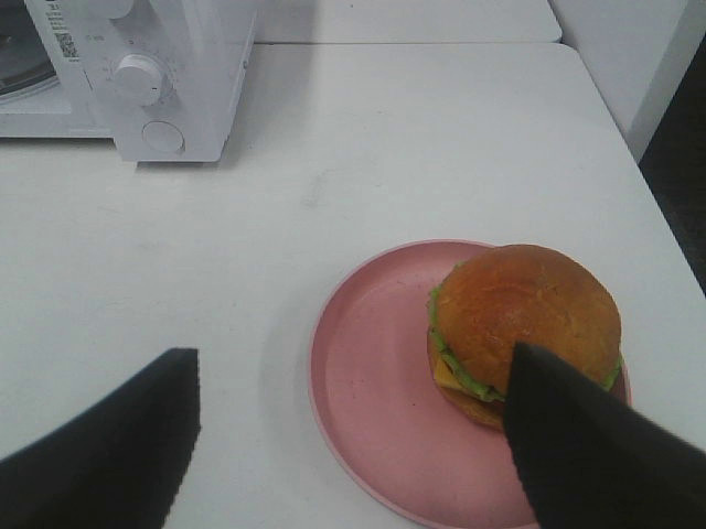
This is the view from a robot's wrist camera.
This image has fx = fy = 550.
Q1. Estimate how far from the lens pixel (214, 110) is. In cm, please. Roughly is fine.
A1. around 49 cm

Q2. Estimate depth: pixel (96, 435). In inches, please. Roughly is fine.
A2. around 3 in

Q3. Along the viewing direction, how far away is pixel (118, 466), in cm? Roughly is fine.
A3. around 8 cm

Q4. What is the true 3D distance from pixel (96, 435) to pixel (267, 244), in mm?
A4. around 394 mm

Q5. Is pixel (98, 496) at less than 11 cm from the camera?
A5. yes

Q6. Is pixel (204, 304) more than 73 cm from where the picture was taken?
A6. no

